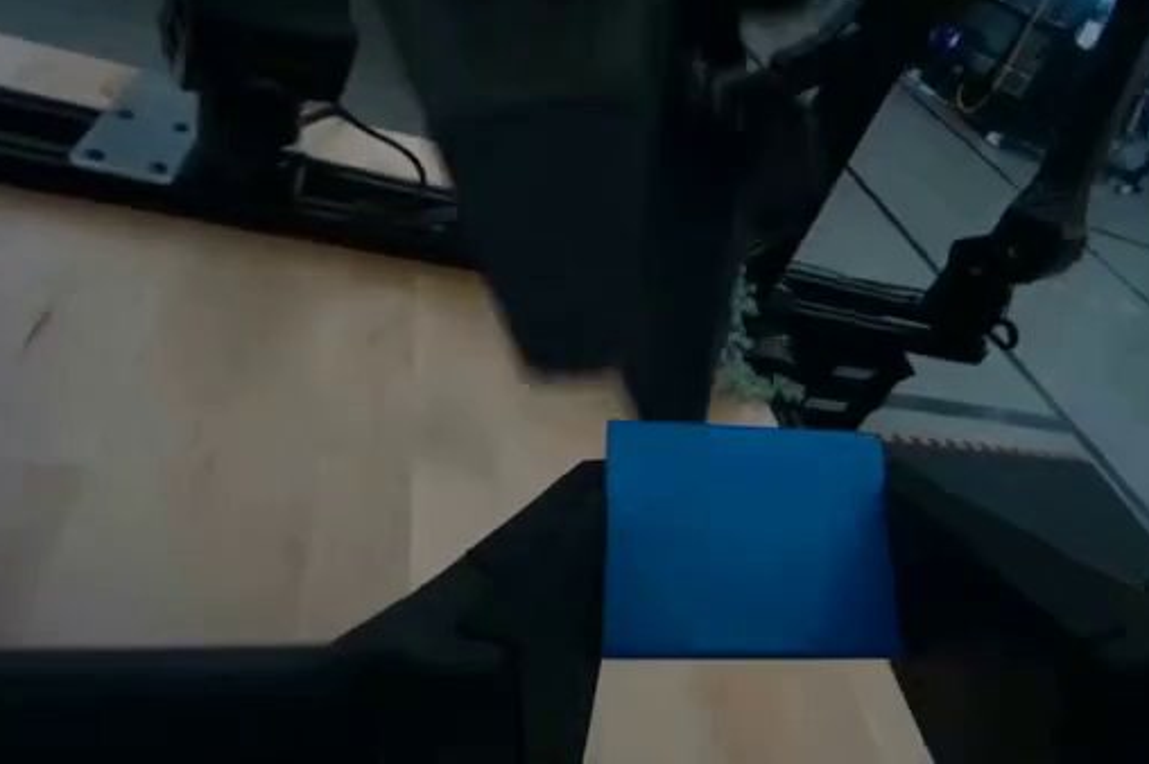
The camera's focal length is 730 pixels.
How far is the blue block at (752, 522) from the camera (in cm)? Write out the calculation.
Physical span ~ 2.9 cm
Opposite edges: (752, 428), (752, 656)
Apparent span = 656 - 428 = 228 px
Distance = focal length * physical span / apparent span = 730 * 2.9 / 228 = 9.3 cm
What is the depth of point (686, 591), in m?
0.090
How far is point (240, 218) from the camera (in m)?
0.446
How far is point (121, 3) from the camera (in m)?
1.991
